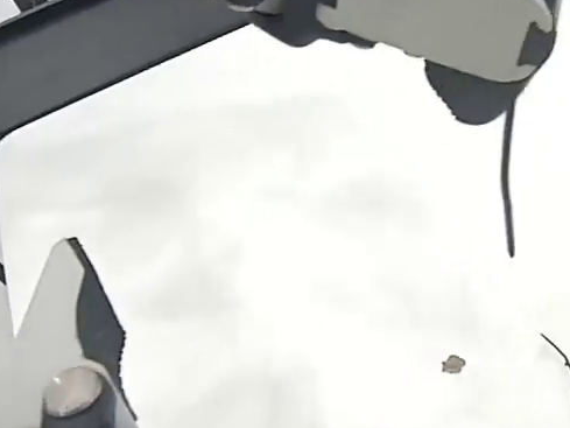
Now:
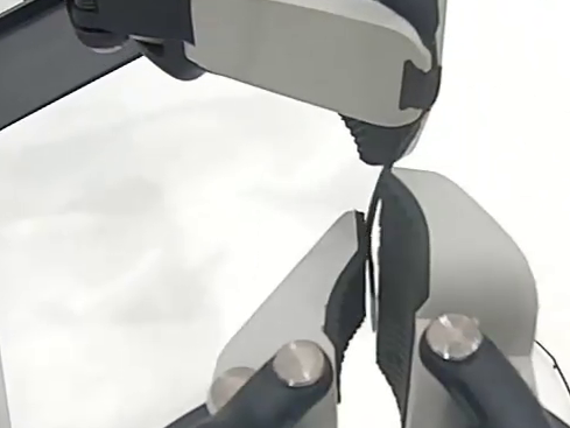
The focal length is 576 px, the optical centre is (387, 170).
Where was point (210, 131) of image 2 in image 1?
[228, 136]
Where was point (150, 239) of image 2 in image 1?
[169, 237]
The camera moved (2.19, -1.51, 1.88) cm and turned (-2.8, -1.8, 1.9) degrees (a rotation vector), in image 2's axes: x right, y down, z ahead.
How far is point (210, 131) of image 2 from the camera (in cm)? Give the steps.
Match in image 1: (228, 136)
Lens distortion: small
Without the rotation = (228, 136) rotated by (2.8, 1.8, -1.9) degrees = (245, 113)
Disparity in x = 245 - 210 = 35 px
Pixels from centre = 245 - 387 = -142 px
Depth = (focal length · move right - pixels from centre · move ahead) / disparity = (576 · 2.19 - (-142) · 1.88) / 35 = (1261.44 - (-266.96)) / 35 = 1528.4 / 35 = 43.7 cm
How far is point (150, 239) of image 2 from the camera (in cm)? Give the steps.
Match in image 1: (169, 237)
Lens distortion: small
Without the rotation = (169, 237) rotated by (2.8, 1.8, -1.9) degrees = (192, 215)
Disparity in x = 192 - 150 = 42 px
Pixels from centre = 192 - 387 = -195 px
Depth = (focal length · move right - pixels from centre · move ahead) / disparity = (576 · 2.19 - (-195) · 1.88) / 42 = (1261.44 - (-366.6)) / 42 = 1628.04 / 42 = 38.8 cm
